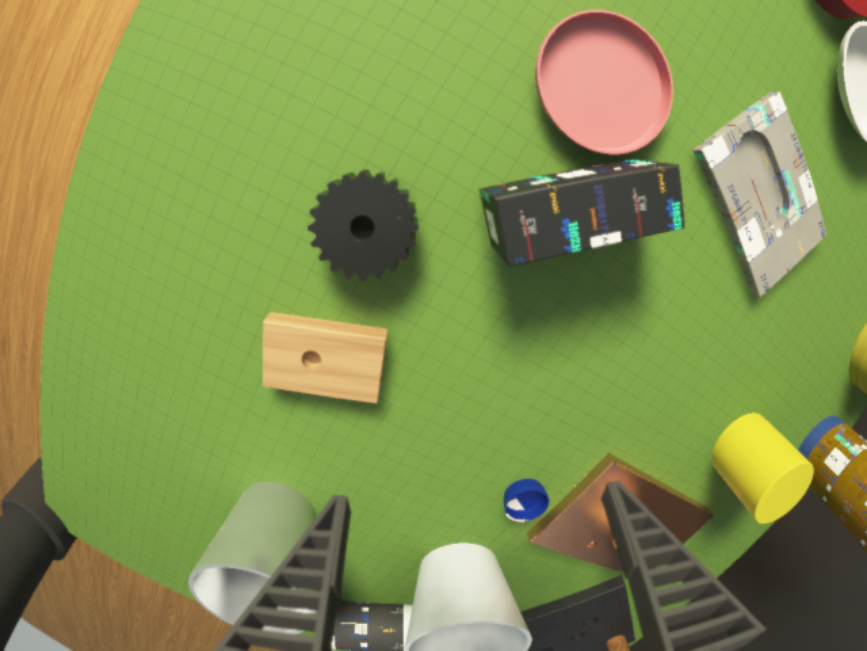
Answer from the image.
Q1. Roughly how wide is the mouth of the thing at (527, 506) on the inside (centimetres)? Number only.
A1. 2.9

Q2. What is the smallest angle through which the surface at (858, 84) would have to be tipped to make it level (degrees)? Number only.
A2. 0

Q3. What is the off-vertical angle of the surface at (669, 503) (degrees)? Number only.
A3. 90

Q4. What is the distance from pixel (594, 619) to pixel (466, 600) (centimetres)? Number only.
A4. 21.9

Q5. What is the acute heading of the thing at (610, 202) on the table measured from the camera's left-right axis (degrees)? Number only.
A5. 14

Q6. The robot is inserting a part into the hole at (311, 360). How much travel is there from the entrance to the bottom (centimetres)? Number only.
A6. 0.7

